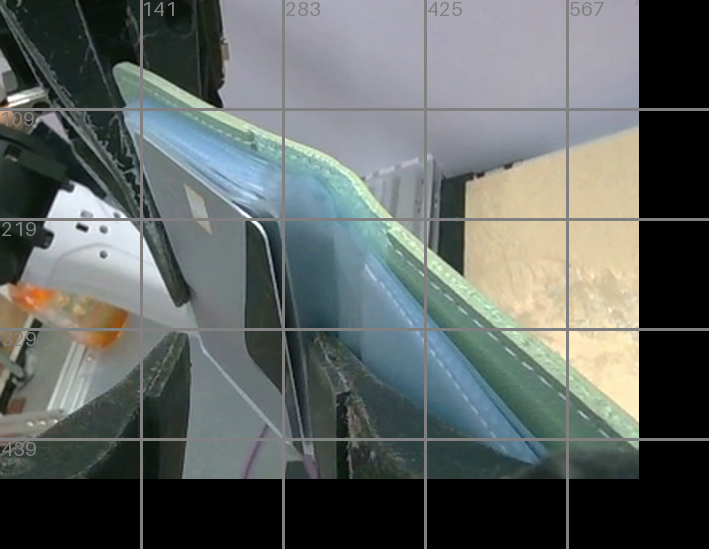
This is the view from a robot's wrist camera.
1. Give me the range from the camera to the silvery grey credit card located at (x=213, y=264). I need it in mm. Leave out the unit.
160
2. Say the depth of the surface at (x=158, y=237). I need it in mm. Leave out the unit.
188
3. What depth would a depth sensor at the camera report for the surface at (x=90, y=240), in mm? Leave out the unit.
403
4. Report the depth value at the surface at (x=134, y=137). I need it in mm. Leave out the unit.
165
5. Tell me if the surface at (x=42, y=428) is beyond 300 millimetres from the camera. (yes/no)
Yes.
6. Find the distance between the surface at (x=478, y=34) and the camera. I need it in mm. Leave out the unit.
600
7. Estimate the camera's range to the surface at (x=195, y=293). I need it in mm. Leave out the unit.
189
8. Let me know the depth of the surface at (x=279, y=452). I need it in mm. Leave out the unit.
601
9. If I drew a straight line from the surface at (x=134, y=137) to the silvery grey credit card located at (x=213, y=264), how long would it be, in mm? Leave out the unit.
40
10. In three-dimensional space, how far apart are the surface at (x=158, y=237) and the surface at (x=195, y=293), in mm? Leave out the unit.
20
